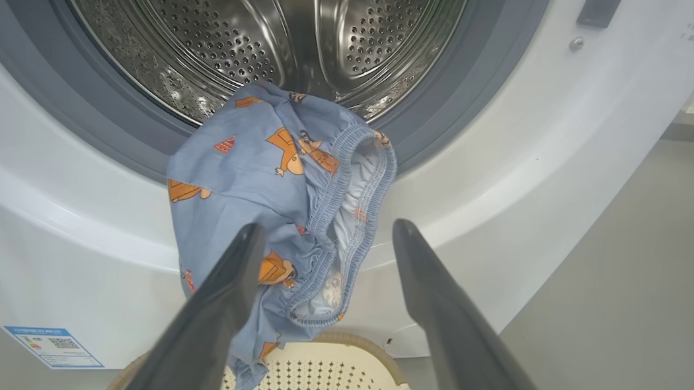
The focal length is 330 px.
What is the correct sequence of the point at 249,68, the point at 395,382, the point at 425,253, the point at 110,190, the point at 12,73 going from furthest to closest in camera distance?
the point at 249,68 → the point at 395,382 → the point at 110,190 → the point at 12,73 → the point at 425,253

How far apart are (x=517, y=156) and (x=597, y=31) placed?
3.78 inches

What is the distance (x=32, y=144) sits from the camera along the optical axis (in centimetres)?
19.8

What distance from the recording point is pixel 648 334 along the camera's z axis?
527mm

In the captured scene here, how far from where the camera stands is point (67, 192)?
0.745 ft

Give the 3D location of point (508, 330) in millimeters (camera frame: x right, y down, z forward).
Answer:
(251, 211, 517)

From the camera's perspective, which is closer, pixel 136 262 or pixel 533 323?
pixel 136 262

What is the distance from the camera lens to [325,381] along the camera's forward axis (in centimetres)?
38.5

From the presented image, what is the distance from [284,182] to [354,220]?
0.058m

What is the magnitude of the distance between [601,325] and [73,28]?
0.769m

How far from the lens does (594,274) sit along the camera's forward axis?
2.024 ft

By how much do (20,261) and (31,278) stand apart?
0.024 m

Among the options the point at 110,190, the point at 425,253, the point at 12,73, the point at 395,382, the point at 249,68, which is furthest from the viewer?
the point at 249,68

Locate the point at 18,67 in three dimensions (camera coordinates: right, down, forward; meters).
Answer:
(-0.190, -0.073, 0.167)

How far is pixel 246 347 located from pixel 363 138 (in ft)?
0.500

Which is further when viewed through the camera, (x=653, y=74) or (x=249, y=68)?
(x=249, y=68)

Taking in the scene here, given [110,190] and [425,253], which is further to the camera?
[110,190]

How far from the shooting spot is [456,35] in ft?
0.704

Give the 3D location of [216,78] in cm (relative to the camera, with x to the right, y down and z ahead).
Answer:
(-22.0, -19.8, 52.3)

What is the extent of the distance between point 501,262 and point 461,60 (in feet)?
0.659

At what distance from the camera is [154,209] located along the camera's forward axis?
9.84 inches

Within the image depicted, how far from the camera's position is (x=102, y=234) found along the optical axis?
0.823ft

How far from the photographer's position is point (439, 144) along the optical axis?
0.777ft
